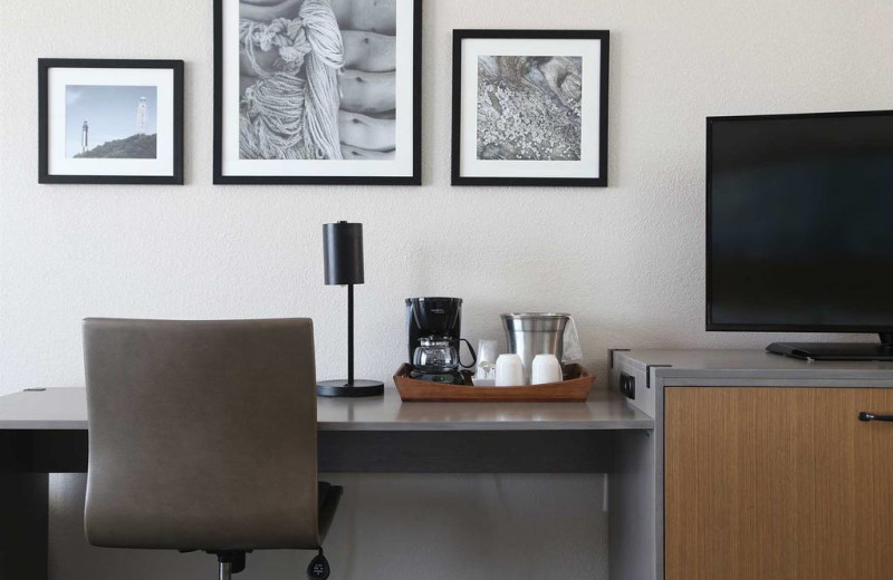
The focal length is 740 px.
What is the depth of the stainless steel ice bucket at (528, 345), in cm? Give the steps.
Opposite edges: (528, 312), (528, 384)
Actual size ≈ 18.9 cm
Size in the image = 384 − 312 = 72 px
Distance = focal length × actual size ÷ size in the image = 740 × 18.9 ÷ 72 = 194.2 cm
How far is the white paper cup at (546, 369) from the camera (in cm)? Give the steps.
Opposite edges: (531, 369), (562, 369)
Actual size ≈ 7.7 cm
Size in the image = 562 − 531 = 31 px
Distance = focal length × actual size ÷ size in the image = 740 × 7.7 ÷ 31 = 183.8 cm
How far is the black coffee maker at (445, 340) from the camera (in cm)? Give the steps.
Opposite edges: (441, 297), (441, 383)
Actual size ≈ 22.9 cm
Size in the image = 383 − 297 = 86 px
Distance = focal length × actual size ÷ size in the image = 740 × 22.9 ÷ 86 = 197.0 cm
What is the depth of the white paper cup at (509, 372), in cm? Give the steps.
Opposite edges: (509, 353), (509, 386)
Actual size ≈ 8.3 cm
Size in the image = 386 − 353 = 33 px
Distance = focal length × actual size ÷ size in the image = 740 × 8.3 ÷ 33 = 186.1 cm
